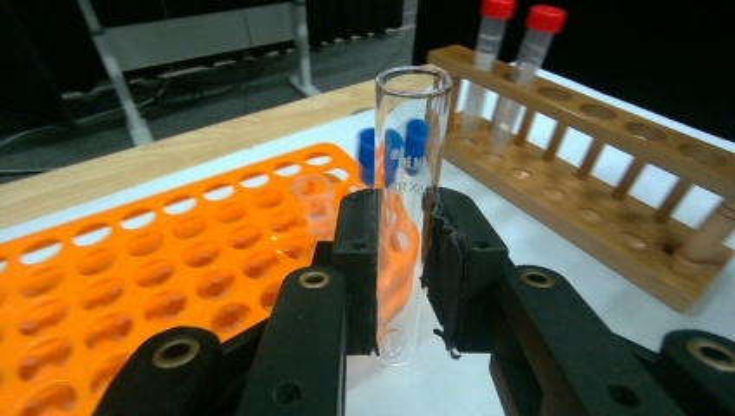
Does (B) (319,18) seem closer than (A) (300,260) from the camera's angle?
No

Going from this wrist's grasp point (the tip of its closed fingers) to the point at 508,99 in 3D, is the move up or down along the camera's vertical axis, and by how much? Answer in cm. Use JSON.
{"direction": "up", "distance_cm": 8.5}

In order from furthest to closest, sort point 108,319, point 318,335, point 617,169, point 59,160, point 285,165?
point 59,160
point 617,169
point 285,165
point 108,319
point 318,335

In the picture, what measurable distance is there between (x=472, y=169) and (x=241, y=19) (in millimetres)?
1546

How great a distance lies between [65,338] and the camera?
15.4cm

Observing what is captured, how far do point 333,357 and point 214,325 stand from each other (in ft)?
0.42

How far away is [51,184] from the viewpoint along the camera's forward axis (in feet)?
1.08

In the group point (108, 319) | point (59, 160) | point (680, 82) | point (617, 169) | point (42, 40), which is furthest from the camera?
point (42, 40)

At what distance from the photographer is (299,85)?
1830 mm

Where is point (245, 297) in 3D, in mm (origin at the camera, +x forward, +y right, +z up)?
(170, -55, -40)

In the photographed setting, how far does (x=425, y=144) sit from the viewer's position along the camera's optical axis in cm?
7.0

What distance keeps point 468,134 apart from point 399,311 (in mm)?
264

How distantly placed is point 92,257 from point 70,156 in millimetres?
1571

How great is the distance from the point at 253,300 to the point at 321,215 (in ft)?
0.20

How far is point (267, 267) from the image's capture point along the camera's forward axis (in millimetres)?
184

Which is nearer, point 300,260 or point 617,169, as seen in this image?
point 300,260

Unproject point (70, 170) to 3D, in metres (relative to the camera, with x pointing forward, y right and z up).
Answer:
(0.347, -0.277, 0.036)

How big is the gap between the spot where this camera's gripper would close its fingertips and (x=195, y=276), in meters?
0.12

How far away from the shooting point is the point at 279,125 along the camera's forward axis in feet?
1.38

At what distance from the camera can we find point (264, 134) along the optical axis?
0.40m

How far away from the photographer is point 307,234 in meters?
0.20

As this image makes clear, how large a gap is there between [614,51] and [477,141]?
2.420 ft

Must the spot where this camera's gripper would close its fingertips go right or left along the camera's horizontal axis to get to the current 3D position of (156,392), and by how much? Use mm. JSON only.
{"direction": "left", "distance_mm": 37}

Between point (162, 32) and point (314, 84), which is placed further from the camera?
point (314, 84)

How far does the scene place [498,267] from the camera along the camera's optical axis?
2.82 inches

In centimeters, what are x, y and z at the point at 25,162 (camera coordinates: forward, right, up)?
(136.5, -125.1, 17.1)

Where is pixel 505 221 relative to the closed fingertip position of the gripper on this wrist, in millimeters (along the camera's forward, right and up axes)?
(170, 94, -2)
